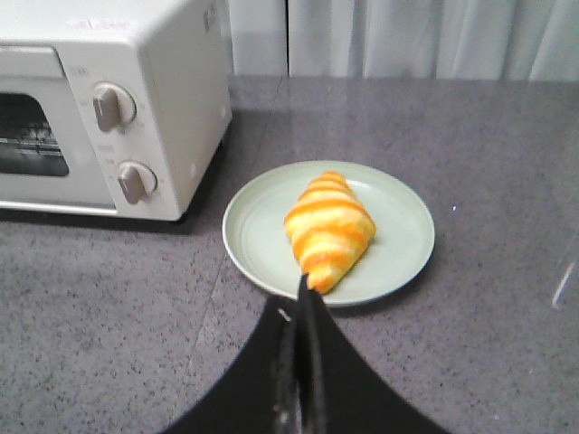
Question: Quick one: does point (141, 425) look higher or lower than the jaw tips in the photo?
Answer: lower

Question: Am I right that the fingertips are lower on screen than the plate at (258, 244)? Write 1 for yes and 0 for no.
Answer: 1

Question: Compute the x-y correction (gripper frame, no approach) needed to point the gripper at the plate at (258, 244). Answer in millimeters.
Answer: left 33 millimeters / down 114 millimeters

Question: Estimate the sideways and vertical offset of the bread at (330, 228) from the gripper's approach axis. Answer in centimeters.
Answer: right 3 centimeters / down 8 centimeters

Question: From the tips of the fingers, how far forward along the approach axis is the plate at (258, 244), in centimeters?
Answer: 29 centimeters

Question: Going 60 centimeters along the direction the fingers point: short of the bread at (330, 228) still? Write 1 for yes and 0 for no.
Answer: 0

